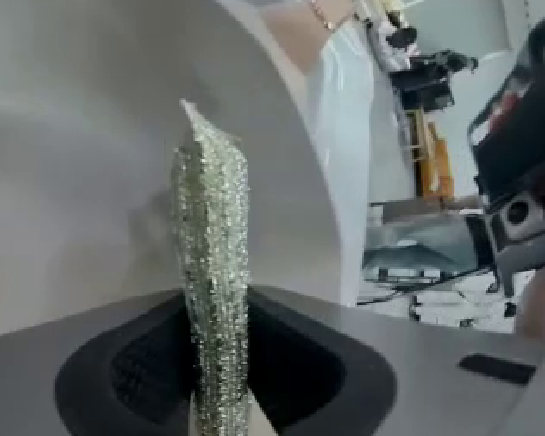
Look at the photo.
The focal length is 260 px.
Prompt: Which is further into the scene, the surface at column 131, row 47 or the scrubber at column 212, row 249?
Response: surface at column 131, row 47

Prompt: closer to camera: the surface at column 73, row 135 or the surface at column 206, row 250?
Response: surface at column 206, row 250

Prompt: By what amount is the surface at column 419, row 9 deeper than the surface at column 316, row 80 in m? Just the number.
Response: 3.531

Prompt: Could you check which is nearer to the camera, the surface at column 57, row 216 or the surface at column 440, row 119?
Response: surface at column 57, row 216

